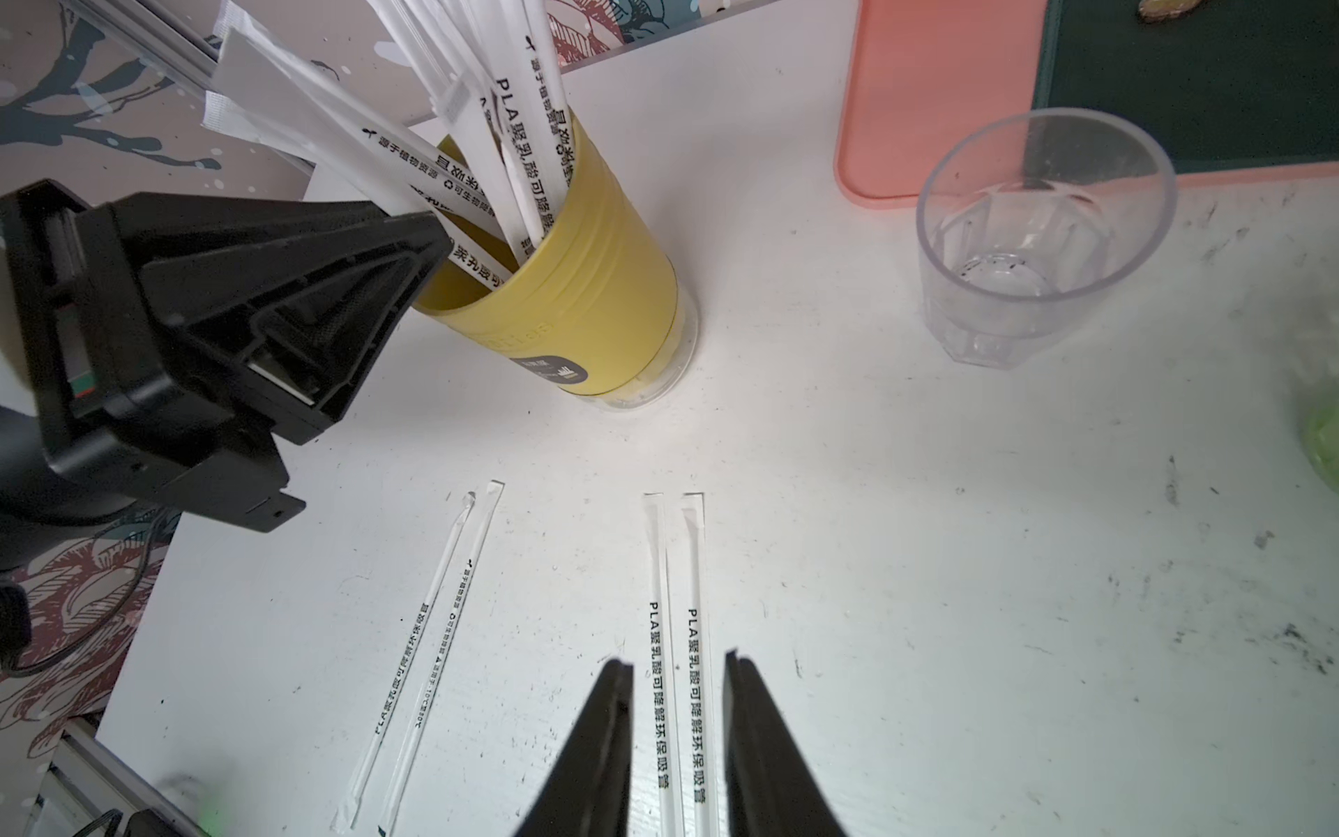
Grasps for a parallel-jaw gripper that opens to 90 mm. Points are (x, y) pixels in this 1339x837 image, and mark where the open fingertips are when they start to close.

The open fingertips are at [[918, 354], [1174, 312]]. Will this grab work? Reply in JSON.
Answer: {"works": false, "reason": "slips"}

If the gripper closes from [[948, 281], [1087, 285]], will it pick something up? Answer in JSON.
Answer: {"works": false, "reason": "too_narrow"}

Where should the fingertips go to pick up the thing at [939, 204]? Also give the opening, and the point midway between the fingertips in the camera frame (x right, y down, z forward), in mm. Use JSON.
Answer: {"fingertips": [[902, 283], [1149, 282]], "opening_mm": 90, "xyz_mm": [152, -54, 208]}

